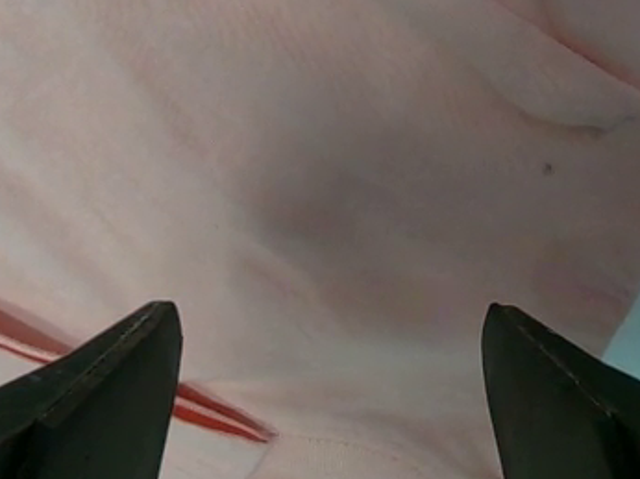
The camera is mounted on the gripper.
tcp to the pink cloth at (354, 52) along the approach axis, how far 0.04 m
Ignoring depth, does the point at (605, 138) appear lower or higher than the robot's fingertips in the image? higher
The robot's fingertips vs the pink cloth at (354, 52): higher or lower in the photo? lower
